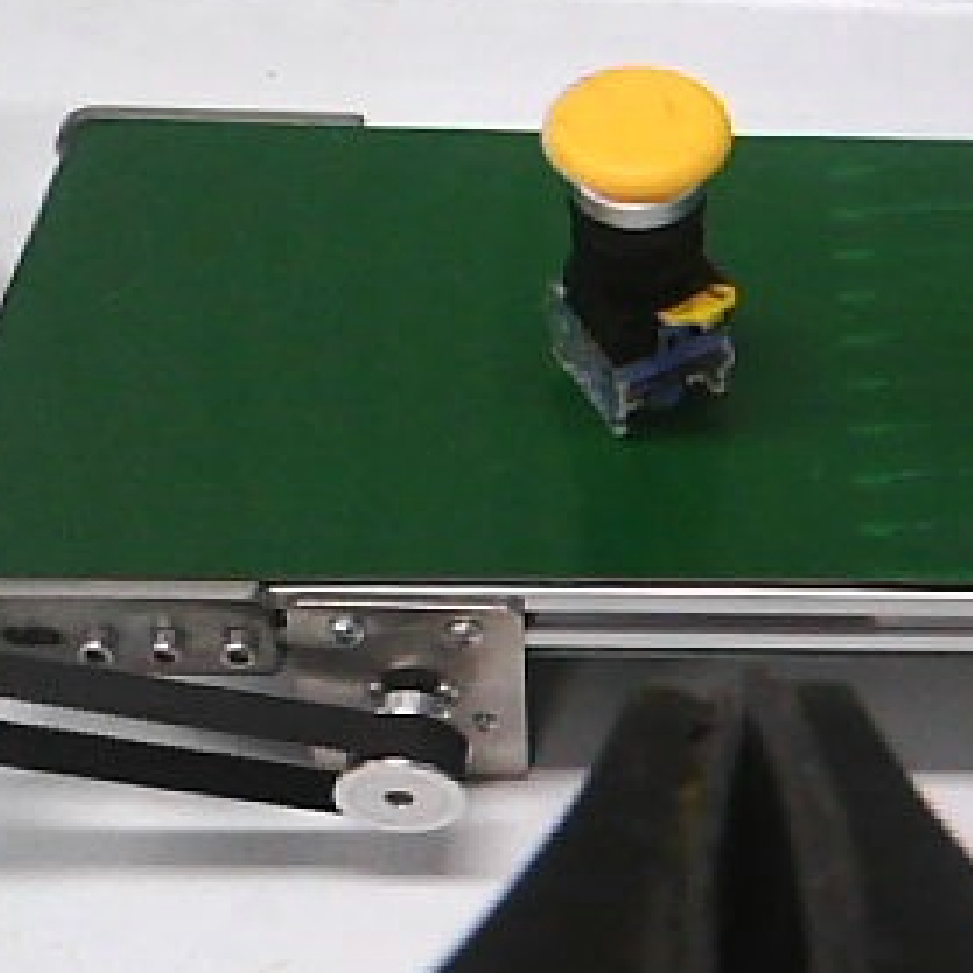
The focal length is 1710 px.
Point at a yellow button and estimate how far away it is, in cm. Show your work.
Position in the image: (638, 134)
Edges: (544, 136), (729, 136)
Span in the image = 729 - 544 = 185 px
True span: about 3.7 cm
Distance from the camera = focal length * true span / span in the image = 1710 * 3.7 / 185 = 34.2 cm
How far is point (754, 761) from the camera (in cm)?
11.0
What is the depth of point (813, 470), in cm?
37.6
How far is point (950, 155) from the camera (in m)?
0.45
